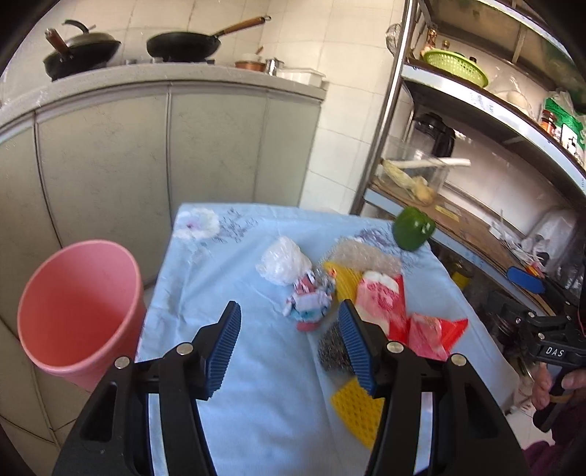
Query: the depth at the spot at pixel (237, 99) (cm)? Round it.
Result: 63
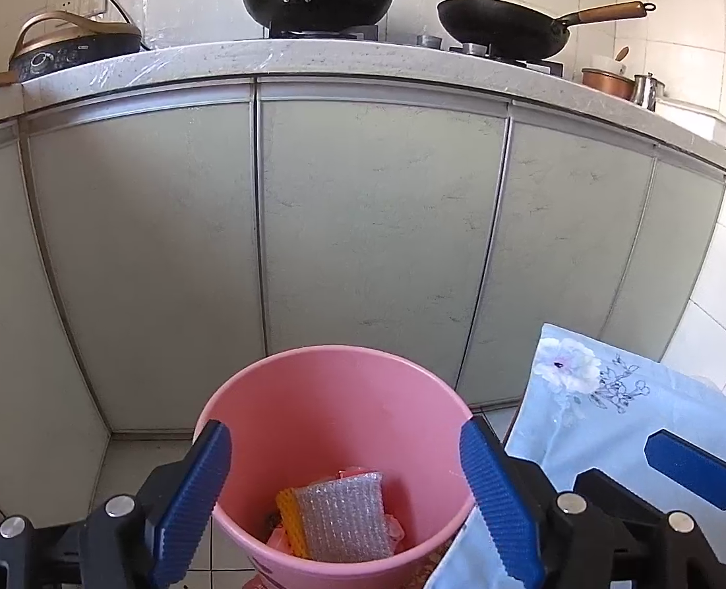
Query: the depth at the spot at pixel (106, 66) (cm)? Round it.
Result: 41
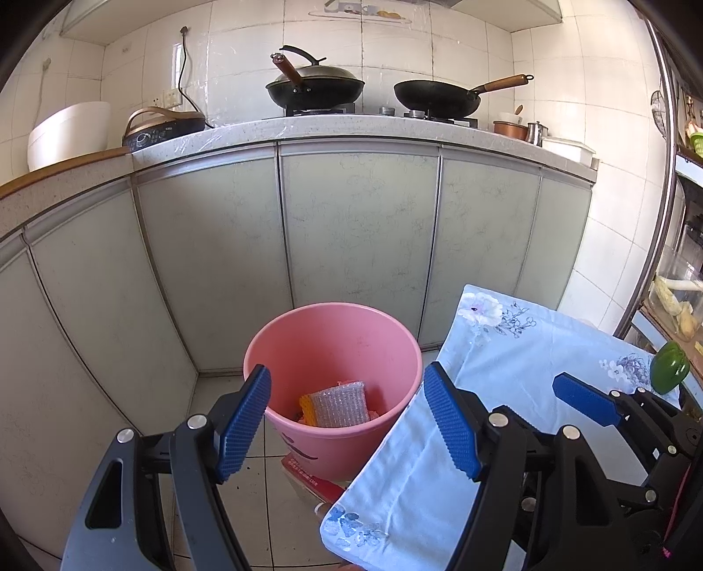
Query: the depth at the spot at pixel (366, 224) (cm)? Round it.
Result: 66
